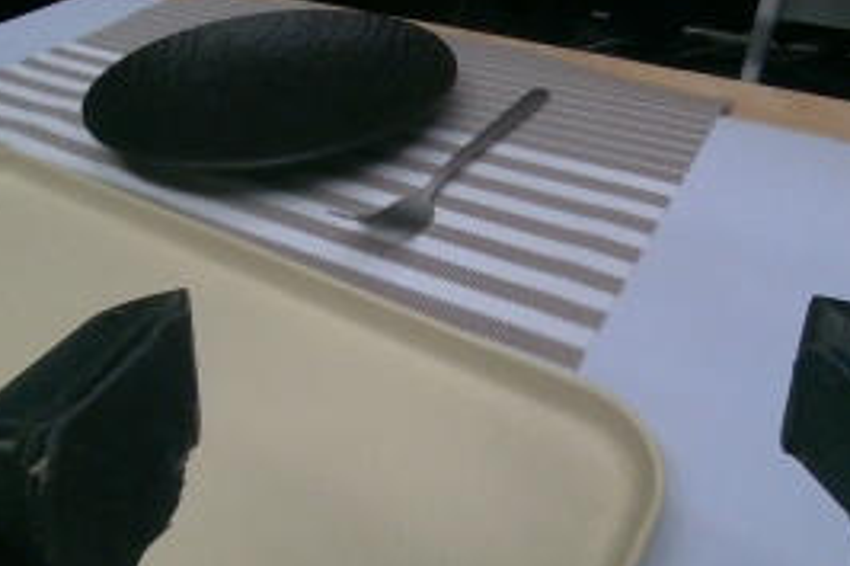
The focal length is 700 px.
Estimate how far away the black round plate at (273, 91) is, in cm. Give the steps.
Actual size ≈ 20.2 cm
Edge pixels: (83, 116), (453, 63)
Apparent size = √((453 − 83)² + (116 − 63)²) = 374 px
Depth = focal length × actual size ÷ apparent size = 700 × 20.2 ÷ 374 = 37.8 cm
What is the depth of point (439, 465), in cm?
21.3
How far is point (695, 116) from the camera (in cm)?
38.2
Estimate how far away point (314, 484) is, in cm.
21.0
